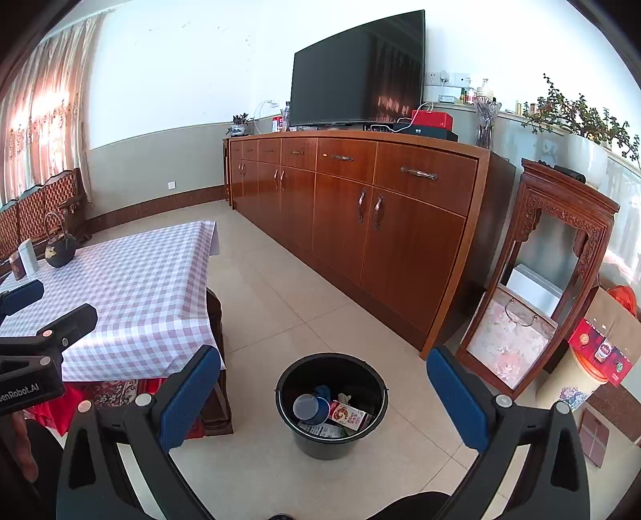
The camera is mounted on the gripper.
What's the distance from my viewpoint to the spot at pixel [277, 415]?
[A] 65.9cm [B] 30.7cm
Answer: A
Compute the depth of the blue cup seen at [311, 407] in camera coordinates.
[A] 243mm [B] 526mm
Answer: B
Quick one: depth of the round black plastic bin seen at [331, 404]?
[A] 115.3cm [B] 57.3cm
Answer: B
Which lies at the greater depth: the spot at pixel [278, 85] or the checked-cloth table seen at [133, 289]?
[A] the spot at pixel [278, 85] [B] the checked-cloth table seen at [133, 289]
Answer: A
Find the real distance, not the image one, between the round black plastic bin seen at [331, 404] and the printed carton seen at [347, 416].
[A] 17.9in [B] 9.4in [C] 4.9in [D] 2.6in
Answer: D
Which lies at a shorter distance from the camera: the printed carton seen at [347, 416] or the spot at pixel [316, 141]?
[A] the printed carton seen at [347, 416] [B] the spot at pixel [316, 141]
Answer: A
